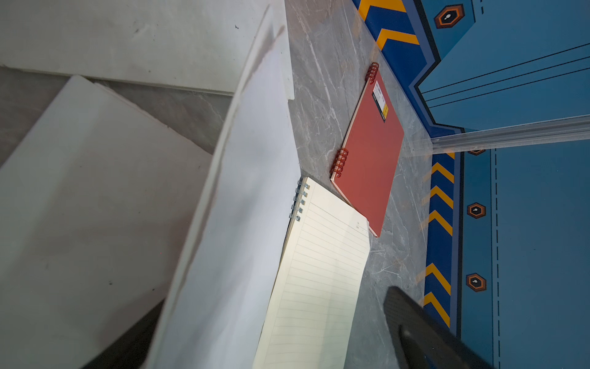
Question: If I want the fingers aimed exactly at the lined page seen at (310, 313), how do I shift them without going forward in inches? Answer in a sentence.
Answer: The horizontal and vertical correction to target the lined page seen at (310, 313) is 1.1 inches right and 6.8 inches down.

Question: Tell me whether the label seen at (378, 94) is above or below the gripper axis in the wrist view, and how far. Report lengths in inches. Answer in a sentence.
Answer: In the gripper frame, the vertical correction needed to align with the label seen at (378, 94) is 1.9 inches up.

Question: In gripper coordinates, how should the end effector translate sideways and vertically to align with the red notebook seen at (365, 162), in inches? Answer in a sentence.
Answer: The alignment correction needed for the red notebook seen at (365, 162) in gripper coordinates is 5.5 inches right and 2.0 inches down.

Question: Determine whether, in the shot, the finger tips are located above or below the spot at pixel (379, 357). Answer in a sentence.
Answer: In the shot, the finger tips are above the spot at pixel (379, 357).

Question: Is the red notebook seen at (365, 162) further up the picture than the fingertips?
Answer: Yes.

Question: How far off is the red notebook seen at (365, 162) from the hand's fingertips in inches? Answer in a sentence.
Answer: Right now, the red notebook seen at (365, 162) is 12.6 inches from the gripper tips.

